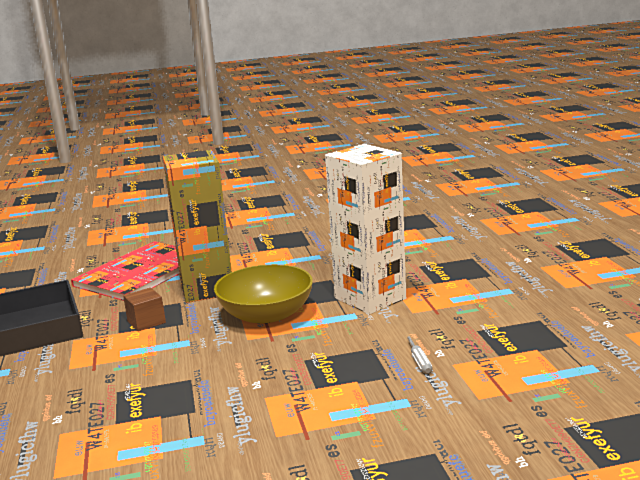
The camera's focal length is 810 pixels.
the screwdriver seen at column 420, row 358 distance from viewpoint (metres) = 0.95
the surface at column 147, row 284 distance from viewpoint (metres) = 1.22
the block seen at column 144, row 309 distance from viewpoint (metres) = 1.09
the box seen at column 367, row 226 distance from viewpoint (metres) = 1.05
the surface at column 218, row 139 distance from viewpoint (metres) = 2.05
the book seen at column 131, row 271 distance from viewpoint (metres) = 1.27
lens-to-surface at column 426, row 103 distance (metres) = 2.35
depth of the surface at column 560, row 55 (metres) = 2.98
